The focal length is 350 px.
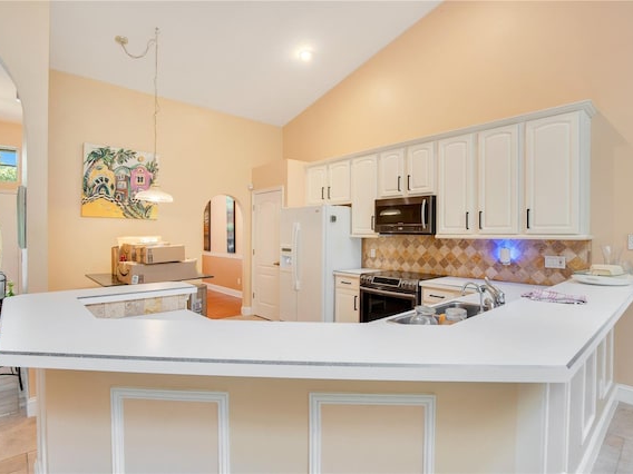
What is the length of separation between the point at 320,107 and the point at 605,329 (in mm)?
4726

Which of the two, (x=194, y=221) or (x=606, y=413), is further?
(x=194, y=221)

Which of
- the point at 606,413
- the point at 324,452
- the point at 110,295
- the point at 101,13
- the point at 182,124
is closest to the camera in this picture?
the point at 324,452

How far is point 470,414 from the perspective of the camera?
1237mm

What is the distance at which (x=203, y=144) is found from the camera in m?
5.21

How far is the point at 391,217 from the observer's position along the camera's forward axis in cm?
404

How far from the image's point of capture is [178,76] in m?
4.44

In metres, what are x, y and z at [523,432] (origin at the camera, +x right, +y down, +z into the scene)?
(0.73, 0.70, 1.27)

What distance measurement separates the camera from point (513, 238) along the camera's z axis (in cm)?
320

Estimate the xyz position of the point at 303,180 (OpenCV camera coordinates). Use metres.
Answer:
(-0.20, -0.86, 5.37)

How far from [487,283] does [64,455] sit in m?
2.21

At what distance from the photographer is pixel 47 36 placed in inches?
100

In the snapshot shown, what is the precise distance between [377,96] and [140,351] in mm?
4476

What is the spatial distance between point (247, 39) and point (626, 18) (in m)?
3.49

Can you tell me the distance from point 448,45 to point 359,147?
1580 mm

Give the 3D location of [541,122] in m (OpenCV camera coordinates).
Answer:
(1.90, -0.97, 3.01)

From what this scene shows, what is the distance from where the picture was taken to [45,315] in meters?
1.48

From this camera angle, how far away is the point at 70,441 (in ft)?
4.32

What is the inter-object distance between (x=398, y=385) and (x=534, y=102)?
3350 mm

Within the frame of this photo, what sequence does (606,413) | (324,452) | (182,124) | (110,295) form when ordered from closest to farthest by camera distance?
(324,452) < (110,295) < (606,413) < (182,124)

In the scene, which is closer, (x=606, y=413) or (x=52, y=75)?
(x=606, y=413)

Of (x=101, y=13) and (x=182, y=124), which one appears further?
(x=182, y=124)

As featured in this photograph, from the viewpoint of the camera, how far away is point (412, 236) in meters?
4.35
